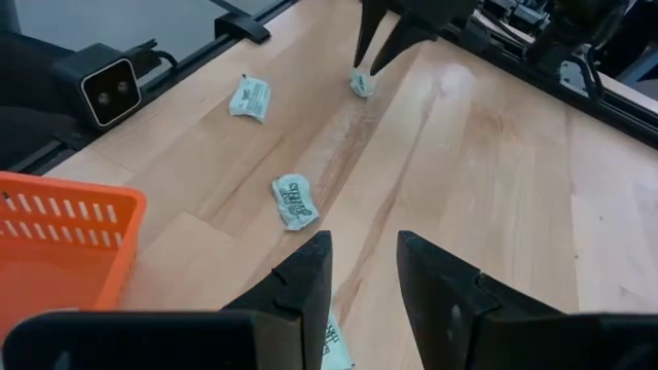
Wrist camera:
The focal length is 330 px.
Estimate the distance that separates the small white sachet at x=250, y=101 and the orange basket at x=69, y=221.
Going straight from the small white sachet at x=250, y=101 to the orange basket at x=69, y=221 covers 18 cm.
